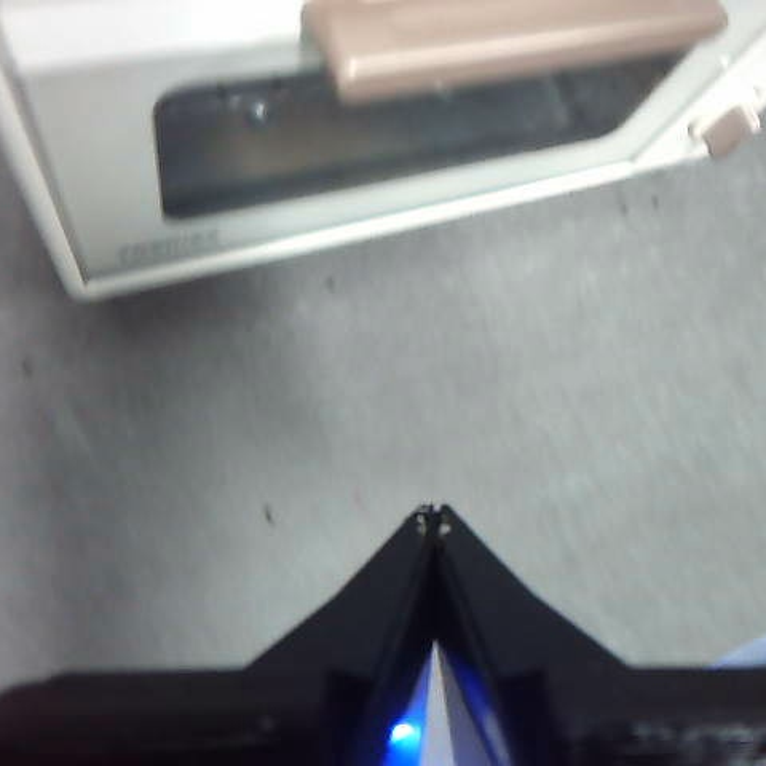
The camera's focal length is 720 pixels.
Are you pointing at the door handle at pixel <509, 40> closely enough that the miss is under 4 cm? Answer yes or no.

no

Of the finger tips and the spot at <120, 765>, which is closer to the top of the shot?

the finger tips

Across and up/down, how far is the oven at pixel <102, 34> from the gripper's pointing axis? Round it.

left by 8 cm, up by 9 cm

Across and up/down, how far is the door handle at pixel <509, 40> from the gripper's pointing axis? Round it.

right by 2 cm, up by 9 cm

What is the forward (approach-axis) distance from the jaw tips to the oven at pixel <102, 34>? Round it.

10 cm

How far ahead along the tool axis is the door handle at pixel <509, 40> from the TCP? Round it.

12 cm

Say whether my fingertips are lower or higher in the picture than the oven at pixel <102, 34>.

lower

